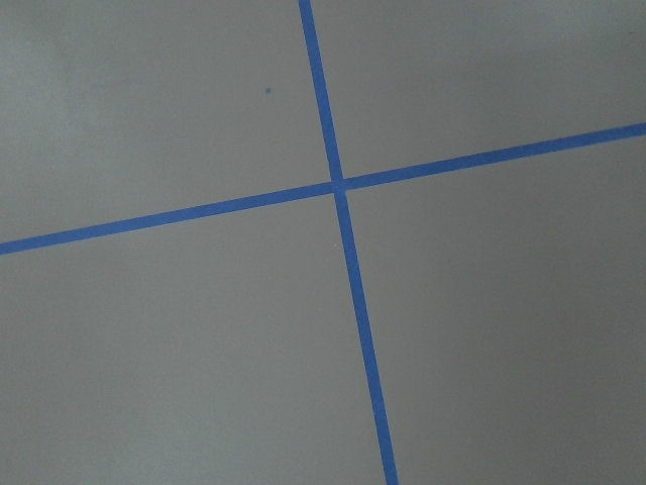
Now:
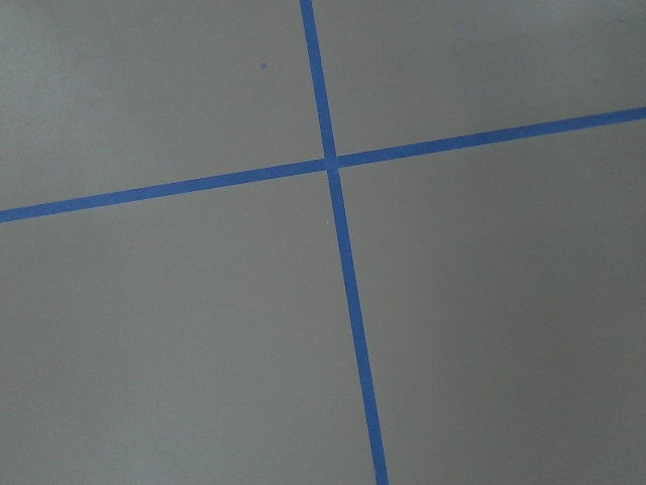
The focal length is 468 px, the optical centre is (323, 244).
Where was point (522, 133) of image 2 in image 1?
[530, 151]
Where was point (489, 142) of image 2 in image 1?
[497, 161]
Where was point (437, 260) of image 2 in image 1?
[447, 281]
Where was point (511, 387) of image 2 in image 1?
[525, 408]
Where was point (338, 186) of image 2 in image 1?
[345, 209]
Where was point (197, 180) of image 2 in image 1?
[205, 206]
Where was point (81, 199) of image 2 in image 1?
[91, 228]
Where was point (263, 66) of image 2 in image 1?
[268, 90]
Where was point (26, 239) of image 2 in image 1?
[39, 269]
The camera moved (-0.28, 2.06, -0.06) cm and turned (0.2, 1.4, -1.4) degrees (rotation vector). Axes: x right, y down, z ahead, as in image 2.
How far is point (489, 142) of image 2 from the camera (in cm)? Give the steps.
Match in image 1: (497, 161)
Lens distortion: small
Without the rotation = (497, 161) rotated by (-0.2, -1.4, 1.4) degrees = (486, 167)
Parallax in y = 167 − 142 = 25 px
Pixels from centre = 167 − 244 = -77 px
Depth = (focal length × move down − pixels from centre × move ahead) / parallax = (468 × 2.06 − (-77) × (-0.06)) / 25 = (964.08 − 4.62) / 25 = 959.46 / 25 = 38.4 cm
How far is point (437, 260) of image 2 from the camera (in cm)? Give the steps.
Match in image 1: (447, 281)
Lens distortion: small
Without the rotation = (447, 281) rotated by (-0.2, -1.4, 1.4) degrees = (434, 285)
Parallax in y = 285 − 260 = 25 px
Pixels from centre = 285 − 244 = 41 px
Depth = (focal length × move down − pixels from centre × move ahead) / parallax = (468 × 2.06 − 41 × (-0.06)) / 25 = (964.08 − (-2.46)) / 25 = 966.54 / 25 = 38.7 cm
